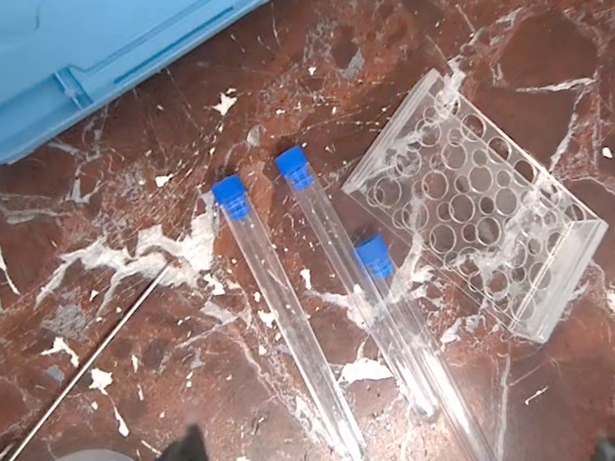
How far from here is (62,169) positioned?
30.0 cm

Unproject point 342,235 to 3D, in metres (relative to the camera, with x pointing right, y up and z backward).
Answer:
(0.022, -0.002, -0.314)

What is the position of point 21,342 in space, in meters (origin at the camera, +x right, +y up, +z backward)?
(-0.132, -0.047, -0.298)

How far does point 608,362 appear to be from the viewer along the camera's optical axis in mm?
333

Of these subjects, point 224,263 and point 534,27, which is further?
point 534,27

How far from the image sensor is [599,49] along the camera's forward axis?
0.34m

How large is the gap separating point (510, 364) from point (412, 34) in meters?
0.19

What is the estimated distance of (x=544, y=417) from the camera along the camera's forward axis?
1.074ft

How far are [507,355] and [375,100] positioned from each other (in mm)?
162

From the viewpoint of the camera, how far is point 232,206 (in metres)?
0.30

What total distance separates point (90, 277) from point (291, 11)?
16.9 centimetres

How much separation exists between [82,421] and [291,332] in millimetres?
104

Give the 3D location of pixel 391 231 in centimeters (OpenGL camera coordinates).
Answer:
(5.0, 0.0, -31.7)

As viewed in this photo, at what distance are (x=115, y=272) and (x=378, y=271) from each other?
0.440 feet

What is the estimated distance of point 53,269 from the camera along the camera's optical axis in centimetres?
29.9

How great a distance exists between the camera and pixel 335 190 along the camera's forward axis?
315 mm

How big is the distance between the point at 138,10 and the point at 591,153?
0.927 feet

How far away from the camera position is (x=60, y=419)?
299mm

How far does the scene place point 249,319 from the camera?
1.015ft

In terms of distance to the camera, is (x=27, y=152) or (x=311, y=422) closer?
(x=27, y=152)
